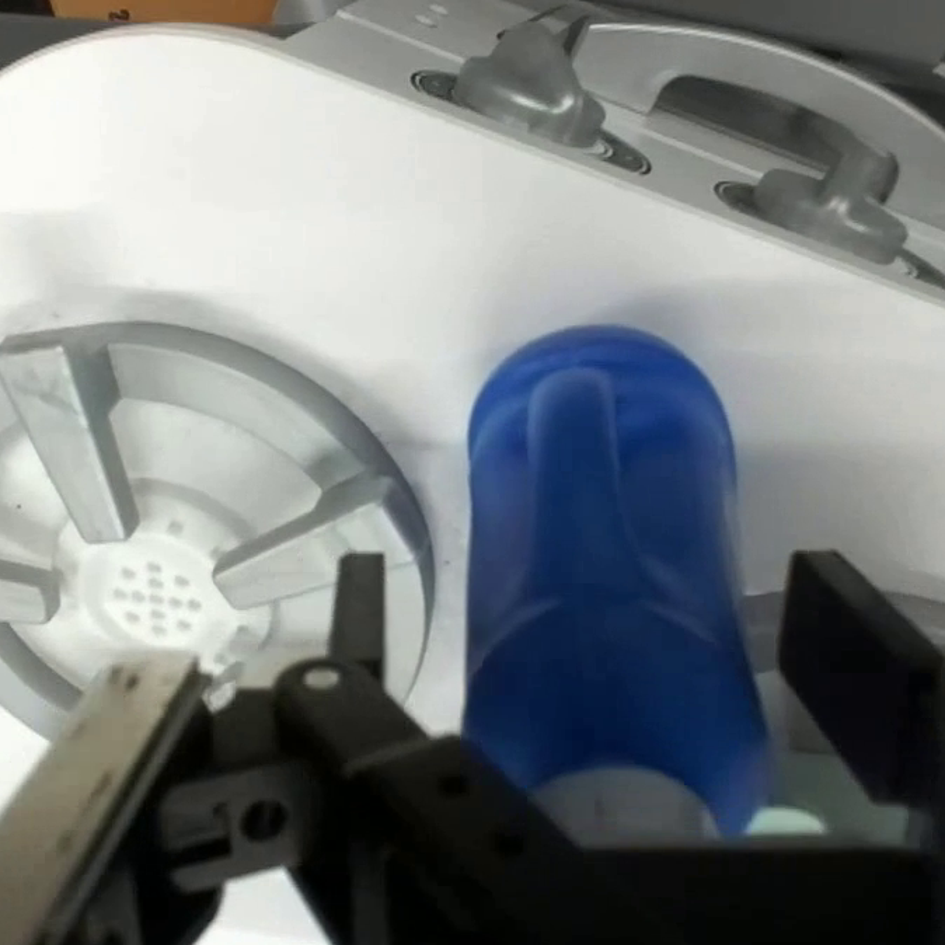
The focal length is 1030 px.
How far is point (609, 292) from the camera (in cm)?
20.0
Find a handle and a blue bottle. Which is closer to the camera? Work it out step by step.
Handle: pixel (630, 58), depth ~ 28.2 cm
Blue bottle: pixel (612, 691), depth ~ 13.0 cm
Depths: 13.0 < 28.2
Closer to the camera: blue bottle
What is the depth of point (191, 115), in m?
0.194
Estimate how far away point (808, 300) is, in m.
0.196
